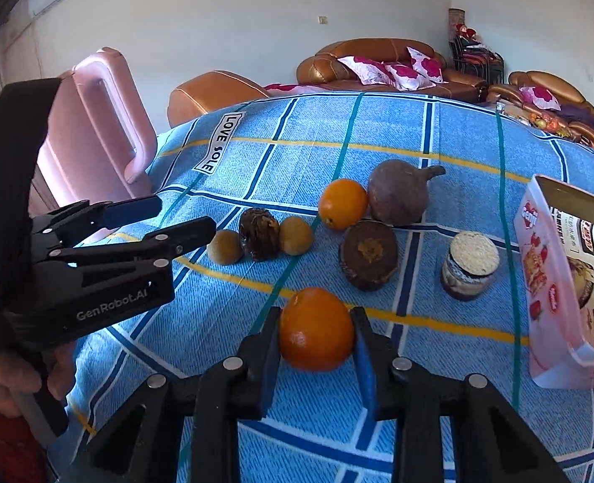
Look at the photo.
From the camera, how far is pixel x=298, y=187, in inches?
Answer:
9 in
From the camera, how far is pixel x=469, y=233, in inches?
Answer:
5 in
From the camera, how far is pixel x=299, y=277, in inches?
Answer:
7 in
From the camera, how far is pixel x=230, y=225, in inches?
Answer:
9 in
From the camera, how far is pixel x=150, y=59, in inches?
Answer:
54 in
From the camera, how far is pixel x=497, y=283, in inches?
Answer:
5 in
